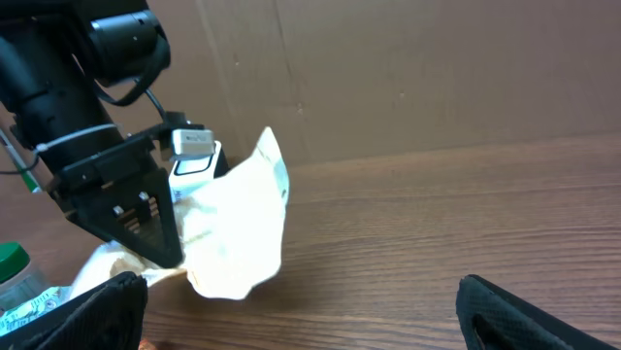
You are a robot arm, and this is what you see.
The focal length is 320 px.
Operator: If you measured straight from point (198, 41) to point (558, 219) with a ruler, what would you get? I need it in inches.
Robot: About 24.9in apart.
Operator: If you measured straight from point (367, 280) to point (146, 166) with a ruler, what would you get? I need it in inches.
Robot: About 9.7in apart.
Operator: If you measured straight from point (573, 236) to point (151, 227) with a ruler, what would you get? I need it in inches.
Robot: About 16.6in apart.
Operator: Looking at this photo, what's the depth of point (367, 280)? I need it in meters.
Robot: Depth: 0.342m.
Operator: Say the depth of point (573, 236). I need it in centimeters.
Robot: Looks like 33.7cm.
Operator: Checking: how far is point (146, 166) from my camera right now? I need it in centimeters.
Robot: Roughly 24.7cm from the viewpoint.
